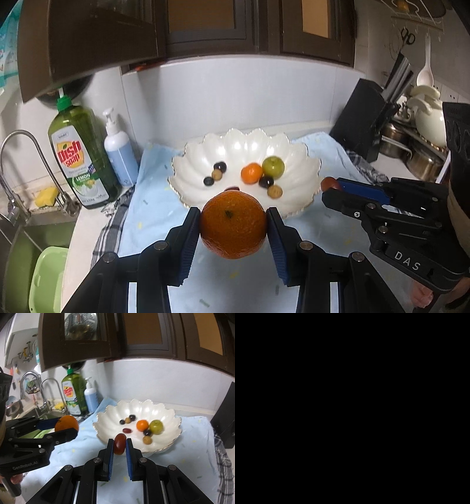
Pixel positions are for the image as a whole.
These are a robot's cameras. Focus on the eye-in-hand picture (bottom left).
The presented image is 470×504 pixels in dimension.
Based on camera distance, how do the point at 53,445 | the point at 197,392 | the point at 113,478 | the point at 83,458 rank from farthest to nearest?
1. the point at 197,392
2. the point at 83,458
3. the point at 113,478
4. the point at 53,445

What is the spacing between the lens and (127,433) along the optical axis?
1.074ft

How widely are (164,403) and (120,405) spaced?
0.642 ft

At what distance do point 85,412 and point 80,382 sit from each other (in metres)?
0.153

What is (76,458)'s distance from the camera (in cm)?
25.2

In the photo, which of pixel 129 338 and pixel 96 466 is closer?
pixel 96 466

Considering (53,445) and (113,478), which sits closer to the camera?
(53,445)

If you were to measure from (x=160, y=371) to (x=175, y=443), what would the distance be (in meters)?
0.275

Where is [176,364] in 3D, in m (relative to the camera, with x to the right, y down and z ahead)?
(0.229, -0.176, 0.301)

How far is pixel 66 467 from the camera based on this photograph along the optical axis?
5.8 cm

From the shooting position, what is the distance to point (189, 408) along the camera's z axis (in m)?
0.350

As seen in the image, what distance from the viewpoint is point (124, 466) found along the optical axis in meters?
0.220

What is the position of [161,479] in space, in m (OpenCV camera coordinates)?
(0.034, 0.055, 0.055)

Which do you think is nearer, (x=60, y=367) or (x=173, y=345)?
(x=173, y=345)

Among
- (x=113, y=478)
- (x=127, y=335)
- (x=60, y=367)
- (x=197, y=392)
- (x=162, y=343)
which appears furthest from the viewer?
(x=60, y=367)

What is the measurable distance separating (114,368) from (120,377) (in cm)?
4.8

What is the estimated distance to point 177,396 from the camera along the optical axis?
0.360m

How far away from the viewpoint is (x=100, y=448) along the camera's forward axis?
284 millimetres

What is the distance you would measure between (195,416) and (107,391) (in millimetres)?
433

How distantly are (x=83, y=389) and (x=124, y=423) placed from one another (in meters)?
0.255

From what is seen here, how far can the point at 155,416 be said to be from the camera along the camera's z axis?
367 millimetres

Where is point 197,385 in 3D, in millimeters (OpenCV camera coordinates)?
(330, -104, 297)

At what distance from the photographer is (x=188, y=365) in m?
0.280
